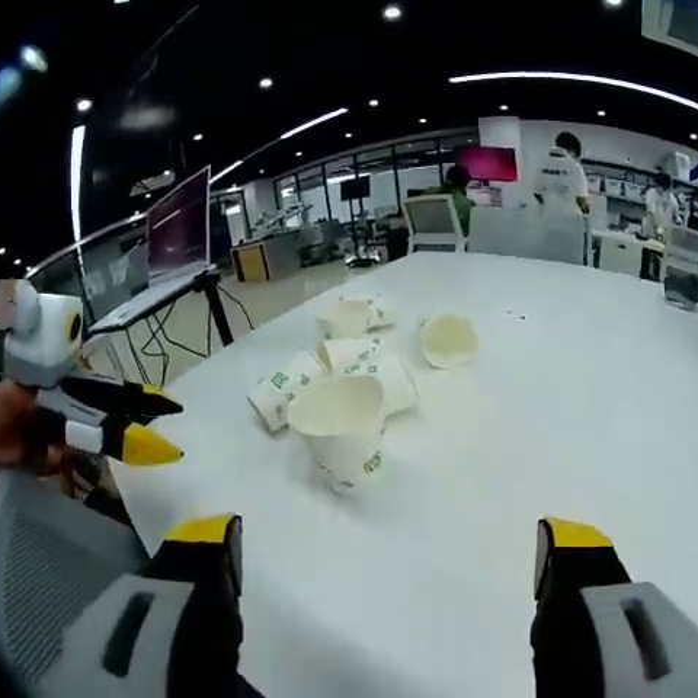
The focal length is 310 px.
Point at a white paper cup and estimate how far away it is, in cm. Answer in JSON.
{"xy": [448, 338], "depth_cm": 38.5}
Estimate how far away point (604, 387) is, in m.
0.32
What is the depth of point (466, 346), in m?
0.39
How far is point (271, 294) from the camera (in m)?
3.82
